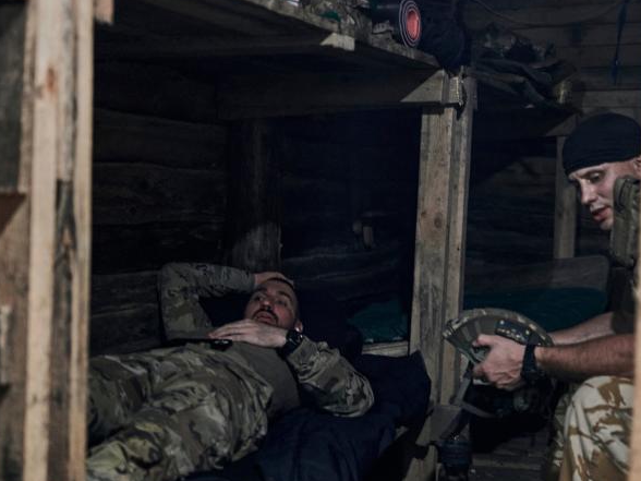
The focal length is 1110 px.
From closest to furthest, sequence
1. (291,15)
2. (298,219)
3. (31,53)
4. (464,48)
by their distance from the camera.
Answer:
(31,53), (291,15), (464,48), (298,219)

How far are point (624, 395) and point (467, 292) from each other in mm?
3797

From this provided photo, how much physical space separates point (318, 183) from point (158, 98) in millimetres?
1893

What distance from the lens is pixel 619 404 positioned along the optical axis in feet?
11.9

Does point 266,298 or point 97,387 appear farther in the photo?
point 266,298

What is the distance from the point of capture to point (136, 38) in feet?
13.9

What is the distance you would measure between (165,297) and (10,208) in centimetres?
274

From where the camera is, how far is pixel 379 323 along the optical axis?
6586 millimetres

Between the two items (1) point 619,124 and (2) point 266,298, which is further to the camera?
(2) point 266,298

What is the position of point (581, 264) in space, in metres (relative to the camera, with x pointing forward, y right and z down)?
(7.54, 1.79, 0.16)

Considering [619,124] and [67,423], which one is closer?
[67,423]

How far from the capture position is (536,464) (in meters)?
6.69

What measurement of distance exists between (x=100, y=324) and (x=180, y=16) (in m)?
1.63

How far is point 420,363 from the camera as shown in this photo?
5.61 m

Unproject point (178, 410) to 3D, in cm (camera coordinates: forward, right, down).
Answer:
(398, -50, 60)

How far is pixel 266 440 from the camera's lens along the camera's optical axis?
4.44 meters

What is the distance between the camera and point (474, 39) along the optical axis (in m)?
6.95

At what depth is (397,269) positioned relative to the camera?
8165mm

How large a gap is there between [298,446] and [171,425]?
0.65 meters

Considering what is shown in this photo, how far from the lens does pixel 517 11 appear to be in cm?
857

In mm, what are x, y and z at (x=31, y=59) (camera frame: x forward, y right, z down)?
(2383, -613, -384)

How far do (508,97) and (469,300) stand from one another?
135 centimetres

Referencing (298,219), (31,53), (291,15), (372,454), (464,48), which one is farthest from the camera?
(298,219)
